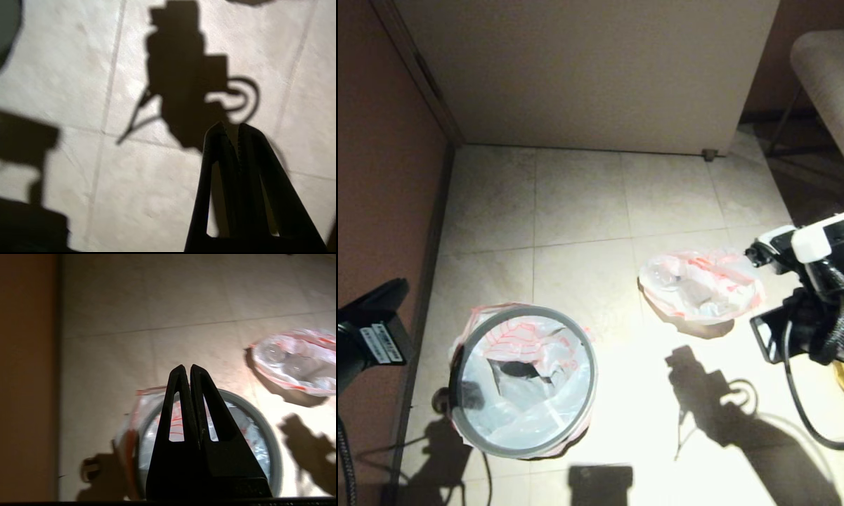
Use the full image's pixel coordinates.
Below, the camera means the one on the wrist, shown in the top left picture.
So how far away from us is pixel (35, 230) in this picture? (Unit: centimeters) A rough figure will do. Approximately 66 centimeters
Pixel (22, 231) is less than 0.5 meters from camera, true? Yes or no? No
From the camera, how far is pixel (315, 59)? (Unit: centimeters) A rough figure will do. Approximately 56 centimeters
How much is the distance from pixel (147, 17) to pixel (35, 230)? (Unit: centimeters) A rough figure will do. Approximately 45 centimeters
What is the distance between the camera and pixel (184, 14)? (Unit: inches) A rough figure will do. Approximately 22 inches
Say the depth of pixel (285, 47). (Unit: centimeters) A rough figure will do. Approximately 56 centimeters
